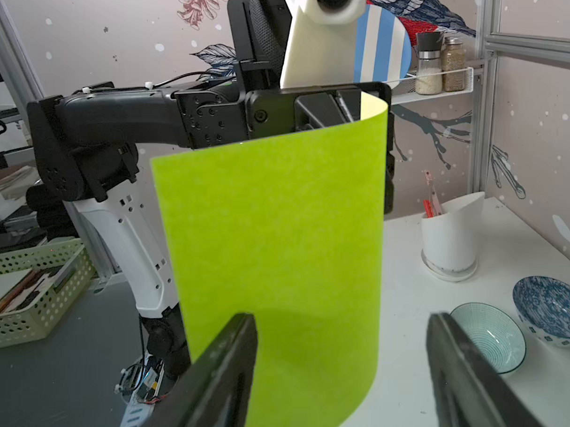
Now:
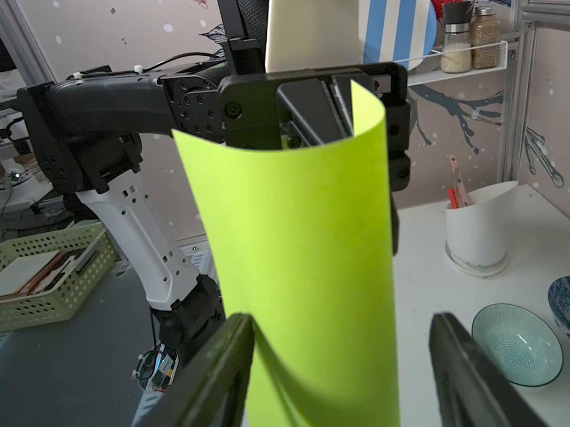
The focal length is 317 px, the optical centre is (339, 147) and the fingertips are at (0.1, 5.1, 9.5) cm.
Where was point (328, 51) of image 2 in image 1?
[332, 73]
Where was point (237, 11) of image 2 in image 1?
[248, 39]
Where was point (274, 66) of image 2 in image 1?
[288, 83]
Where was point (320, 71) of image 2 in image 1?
[325, 87]
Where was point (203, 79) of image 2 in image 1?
[215, 94]
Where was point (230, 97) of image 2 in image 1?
[258, 106]
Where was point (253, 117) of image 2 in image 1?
[275, 121]
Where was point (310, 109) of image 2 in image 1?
[324, 114]
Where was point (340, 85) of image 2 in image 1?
[345, 97]
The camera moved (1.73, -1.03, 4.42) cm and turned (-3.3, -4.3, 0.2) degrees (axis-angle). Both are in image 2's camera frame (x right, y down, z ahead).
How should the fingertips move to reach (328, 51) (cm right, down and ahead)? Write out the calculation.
Match in image 1: (332, 73)
Lens distortion: small
With the camera's turn undone = (332, 73) rotated by (3.3, 4.3, -0.2) degrees = (356, 53)
Shift in x = 356 - 328 = 28 px
Pixels from centre = 356 - 339 = 17 px
Depth = (focal length * move right - pixels from centre * move ahead) / shift = (317 * 1.73 - 17 * 4.42) / 28 = (548.41 - 75.14) / 28 = 473.27 / 28 = 16.9 cm
Right of the camera ~ -0.6 cm
Down from the camera ~ -4.8 cm
Offset = (right, down, depth) - fingertips = (-0.6, -4.8, 16.9) - (0.1, 5.1, 9.5) = (-0.7, -9.9, 7.4) cm
Is that point where the fingertips would close? no
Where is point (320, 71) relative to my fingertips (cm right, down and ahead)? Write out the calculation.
Match in image 1: (325, 87)
Lens distortion: small
With the camera's turn undone = (325, 87) rotated by (3.3, 4.3, -0.2) degrees = (349, 68)
Shift in x = 349 - 320 = 29 px
Pixels from centre = 349 - 339 = 10 px
Depth = (focal length * move right - pixels from centre * move ahead) / shift = (317 * 1.73 - 10 * 4.42) / 29 = (548.41 - 44.2) / 29 = 504.21 / 29 = 17.4 cm
Right of the camera ~ -1.0 cm
Down from the camera ~ -3.9 cm
Offset = (right, down, depth) - fingertips = (-1.0, -3.9, 17.4) - (0.1, 5.1, 9.5) = (-1.1, -9.0, 7.9) cm
Is that point where the fingertips would close? no
